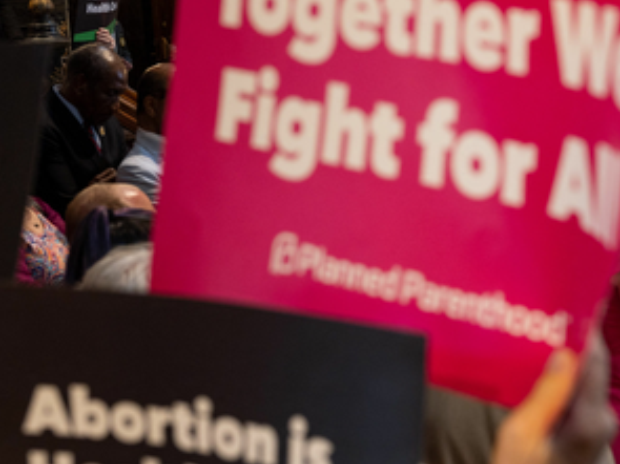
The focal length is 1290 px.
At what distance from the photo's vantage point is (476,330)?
121cm

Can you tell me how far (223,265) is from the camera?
1.35 m

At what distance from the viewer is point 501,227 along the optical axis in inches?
47.2

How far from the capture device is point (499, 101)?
1.20 metres

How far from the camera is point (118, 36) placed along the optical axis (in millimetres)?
10033

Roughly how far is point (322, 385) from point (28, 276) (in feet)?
6.90

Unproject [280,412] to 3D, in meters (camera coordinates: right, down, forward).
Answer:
(-0.03, 0.17, 1.24)

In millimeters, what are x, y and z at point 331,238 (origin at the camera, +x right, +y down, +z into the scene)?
(21, 6, 1297)

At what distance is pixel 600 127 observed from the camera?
1142 millimetres

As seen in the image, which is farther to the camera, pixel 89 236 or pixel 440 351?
pixel 89 236

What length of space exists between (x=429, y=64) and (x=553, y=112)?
14 centimetres

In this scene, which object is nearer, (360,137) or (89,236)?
(360,137)

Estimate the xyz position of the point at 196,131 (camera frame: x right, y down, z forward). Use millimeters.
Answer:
(-115, -104, 1352)

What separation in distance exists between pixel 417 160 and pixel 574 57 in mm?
189

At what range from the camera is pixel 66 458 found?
134 centimetres

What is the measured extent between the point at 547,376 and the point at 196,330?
35cm

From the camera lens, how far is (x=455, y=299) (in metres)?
1.23

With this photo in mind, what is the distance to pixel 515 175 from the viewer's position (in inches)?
46.8

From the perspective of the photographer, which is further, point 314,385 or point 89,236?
point 89,236

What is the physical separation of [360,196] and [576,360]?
0.28 metres

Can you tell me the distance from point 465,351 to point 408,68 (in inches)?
11.0
